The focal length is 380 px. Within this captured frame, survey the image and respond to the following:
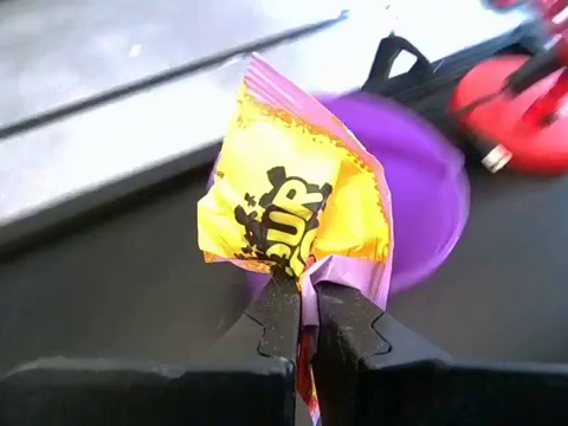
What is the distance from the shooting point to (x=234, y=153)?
0.335 ft

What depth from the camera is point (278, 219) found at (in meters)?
0.096

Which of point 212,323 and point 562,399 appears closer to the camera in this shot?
point 562,399

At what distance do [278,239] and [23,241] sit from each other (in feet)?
0.994

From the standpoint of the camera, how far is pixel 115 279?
30.4 cm

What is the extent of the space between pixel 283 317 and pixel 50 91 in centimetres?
197.9

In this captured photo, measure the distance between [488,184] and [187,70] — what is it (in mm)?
1670

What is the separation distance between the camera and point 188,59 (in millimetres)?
1822

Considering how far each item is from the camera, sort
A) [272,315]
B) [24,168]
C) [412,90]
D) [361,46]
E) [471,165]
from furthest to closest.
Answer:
1. [361,46]
2. [24,168]
3. [412,90]
4. [471,165]
5. [272,315]

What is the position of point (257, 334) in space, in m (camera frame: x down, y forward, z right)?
(0.021, 0.066, -0.005)

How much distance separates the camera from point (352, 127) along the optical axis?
0.276 m

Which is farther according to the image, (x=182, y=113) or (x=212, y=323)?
(x=182, y=113)

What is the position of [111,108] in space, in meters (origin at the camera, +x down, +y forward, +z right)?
(-0.454, 1.598, -0.747)

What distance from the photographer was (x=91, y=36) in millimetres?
1895

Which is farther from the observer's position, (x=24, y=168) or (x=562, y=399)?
(x=24, y=168)

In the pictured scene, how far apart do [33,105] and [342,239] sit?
192.2cm

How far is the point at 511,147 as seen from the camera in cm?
39.0

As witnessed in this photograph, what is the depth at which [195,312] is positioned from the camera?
295 millimetres

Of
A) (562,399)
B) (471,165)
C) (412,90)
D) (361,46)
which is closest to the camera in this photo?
(562,399)

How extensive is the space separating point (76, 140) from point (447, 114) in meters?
1.473

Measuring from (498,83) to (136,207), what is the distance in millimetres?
390

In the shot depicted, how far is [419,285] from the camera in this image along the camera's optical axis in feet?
1.064

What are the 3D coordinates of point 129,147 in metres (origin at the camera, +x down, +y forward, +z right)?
(-0.261, 1.475, -0.616)
